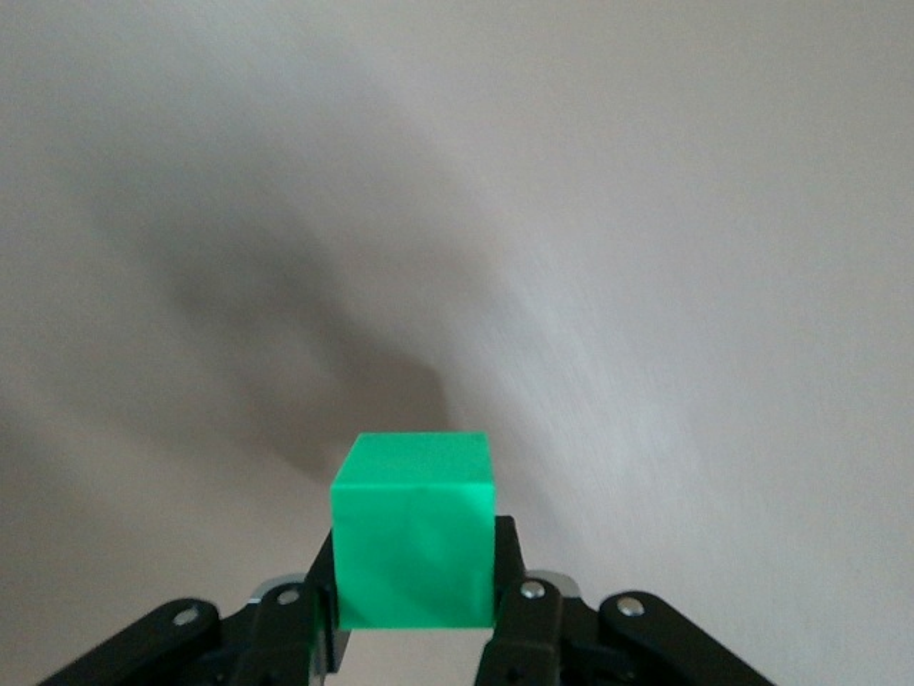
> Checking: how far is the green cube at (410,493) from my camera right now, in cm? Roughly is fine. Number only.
12
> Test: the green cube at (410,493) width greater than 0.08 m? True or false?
False.
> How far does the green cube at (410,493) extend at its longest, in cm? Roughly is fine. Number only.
5
